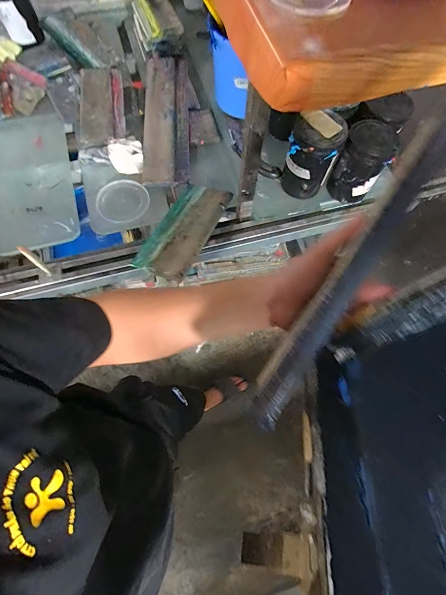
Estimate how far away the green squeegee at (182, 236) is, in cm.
71.6
